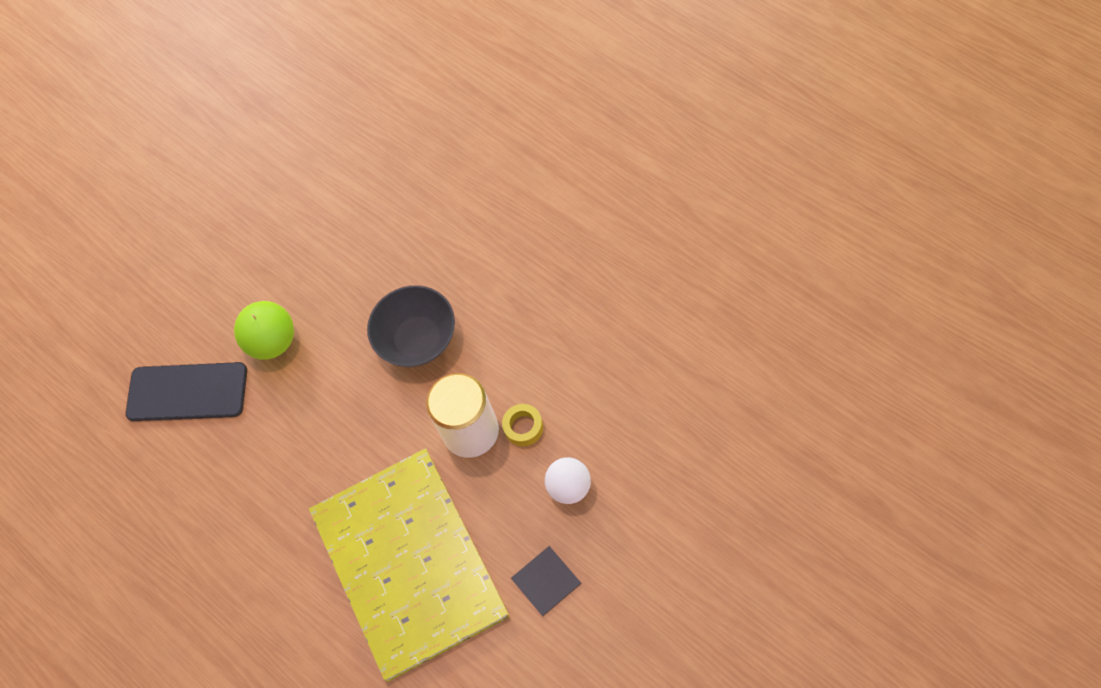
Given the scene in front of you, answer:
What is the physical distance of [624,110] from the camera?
1843mm

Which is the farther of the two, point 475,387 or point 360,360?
point 360,360

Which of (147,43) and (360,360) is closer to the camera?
(360,360)

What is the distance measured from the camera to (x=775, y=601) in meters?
1.529

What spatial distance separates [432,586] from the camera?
1571 mm

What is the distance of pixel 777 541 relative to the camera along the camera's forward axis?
1.559m

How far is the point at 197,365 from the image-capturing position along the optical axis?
174.2cm

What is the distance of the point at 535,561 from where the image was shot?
5.185ft

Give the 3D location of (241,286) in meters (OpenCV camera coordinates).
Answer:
(-0.431, -0.080, 1.795)

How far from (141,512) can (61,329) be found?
31.1cm

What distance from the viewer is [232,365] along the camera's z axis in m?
1.736

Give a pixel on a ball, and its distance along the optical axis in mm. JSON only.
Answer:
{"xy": [568, 481], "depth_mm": 1563}

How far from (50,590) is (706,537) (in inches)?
32.83

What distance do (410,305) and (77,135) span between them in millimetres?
620

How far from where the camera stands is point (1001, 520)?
60.53 inches

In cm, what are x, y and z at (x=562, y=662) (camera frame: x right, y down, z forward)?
(1.4, 37.8, 152.8)

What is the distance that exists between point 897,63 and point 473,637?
0.988 metres
